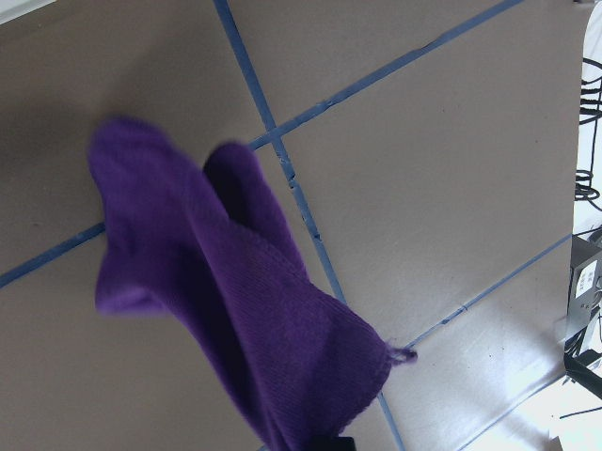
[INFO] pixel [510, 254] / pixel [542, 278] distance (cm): 12.6
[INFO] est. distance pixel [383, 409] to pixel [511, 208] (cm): 36.3
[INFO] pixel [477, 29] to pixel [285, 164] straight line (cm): 24.4
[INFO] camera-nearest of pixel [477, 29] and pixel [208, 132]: pixel [208, 132]
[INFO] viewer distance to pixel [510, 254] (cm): 65.8
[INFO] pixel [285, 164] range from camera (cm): 41.6
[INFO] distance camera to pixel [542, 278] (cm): 73.4
